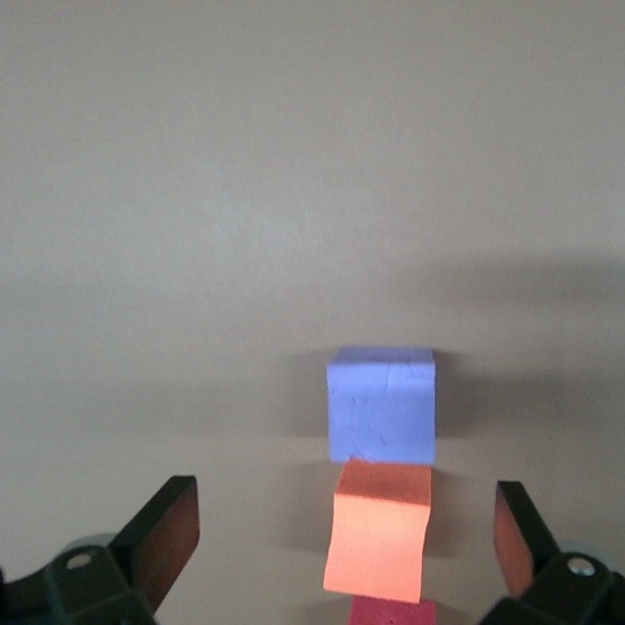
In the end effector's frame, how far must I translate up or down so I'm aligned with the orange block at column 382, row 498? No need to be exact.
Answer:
The gripper's vertical error to the orange block at column 382, row 498, expressed in its own frame, is 5 centimeters down.
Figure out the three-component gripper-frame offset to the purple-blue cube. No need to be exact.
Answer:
Right by 1 centimeter; up by 1 centimeter; forward by 13 centimeters.
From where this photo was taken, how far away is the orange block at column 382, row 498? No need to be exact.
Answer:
30 centimeters.
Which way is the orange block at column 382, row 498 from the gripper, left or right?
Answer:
Right.
